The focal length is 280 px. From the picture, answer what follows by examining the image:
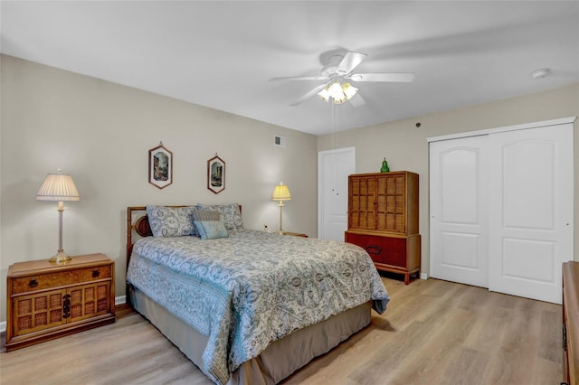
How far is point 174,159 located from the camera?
3736mm

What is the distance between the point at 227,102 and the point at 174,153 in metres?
0.98

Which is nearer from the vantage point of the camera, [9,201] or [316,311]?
[316,311]

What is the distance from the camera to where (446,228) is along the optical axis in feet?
13.7

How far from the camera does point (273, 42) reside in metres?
2.36

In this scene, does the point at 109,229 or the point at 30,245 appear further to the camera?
the point at 109,229

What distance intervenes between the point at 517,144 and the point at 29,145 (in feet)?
17.7

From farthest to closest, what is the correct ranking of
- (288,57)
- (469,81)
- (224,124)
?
1. (224,124)
2. (469,81)
3. (288,57)

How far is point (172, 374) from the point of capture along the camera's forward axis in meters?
1.98

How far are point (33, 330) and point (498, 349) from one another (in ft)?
12.5

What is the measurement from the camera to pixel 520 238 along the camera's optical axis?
3525 mm

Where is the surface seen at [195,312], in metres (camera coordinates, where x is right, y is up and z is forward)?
(-0.64, -0.83, 1.96)

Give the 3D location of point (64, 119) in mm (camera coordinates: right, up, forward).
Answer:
(-2300, 745, 2910)

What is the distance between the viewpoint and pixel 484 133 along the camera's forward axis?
379cm

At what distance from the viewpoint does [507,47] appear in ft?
8.02

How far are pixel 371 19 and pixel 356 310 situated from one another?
2.36 meters

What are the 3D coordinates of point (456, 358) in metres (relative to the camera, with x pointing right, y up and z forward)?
(1.28, -1.28, 2.19)

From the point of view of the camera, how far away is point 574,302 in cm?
118

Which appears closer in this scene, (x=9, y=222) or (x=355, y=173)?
(x=9, y=222)

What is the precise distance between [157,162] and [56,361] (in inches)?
86.4

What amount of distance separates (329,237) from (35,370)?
4484mm

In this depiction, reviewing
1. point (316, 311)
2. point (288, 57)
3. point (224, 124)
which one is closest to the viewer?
point (316, 311)

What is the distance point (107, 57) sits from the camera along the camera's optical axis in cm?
264
